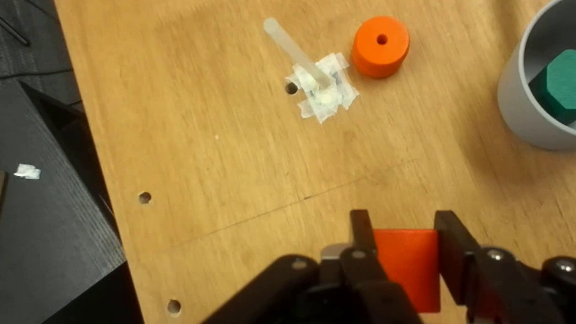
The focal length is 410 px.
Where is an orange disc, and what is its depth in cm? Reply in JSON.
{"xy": [381, 42], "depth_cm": 27.7}
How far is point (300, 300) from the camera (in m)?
0.112
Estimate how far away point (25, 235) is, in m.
0.552
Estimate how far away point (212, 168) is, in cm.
28.9
